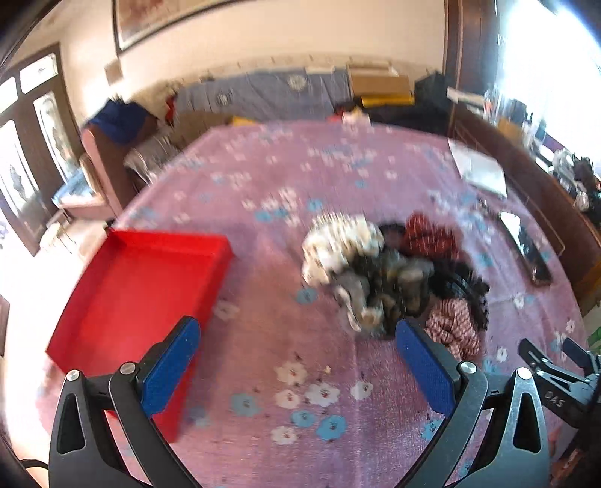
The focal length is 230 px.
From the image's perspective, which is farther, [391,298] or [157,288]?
[157,288]

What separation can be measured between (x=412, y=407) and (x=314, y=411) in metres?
0.090

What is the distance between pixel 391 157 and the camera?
1.478 ft

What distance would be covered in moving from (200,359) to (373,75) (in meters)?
1.397

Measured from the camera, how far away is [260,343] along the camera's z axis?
20.9cm

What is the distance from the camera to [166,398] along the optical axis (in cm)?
6.7

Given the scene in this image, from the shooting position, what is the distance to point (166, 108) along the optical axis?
1.489 m

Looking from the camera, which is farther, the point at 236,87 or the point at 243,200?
the point at 236,87

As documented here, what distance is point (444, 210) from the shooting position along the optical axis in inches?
12.86

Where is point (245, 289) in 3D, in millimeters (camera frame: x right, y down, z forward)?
(-60, 43, 251)

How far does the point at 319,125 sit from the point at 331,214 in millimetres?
416

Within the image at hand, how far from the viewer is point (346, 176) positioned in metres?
0.399

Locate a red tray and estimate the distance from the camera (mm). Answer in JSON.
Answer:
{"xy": [139, 278], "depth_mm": 261}

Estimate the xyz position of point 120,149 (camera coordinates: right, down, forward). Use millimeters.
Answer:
(-1338, -761, 1223)

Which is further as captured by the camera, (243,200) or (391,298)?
(243,200)

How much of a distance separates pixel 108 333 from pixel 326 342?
26.8cm

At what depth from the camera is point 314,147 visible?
489 millimetres

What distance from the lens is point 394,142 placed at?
509 millimetres
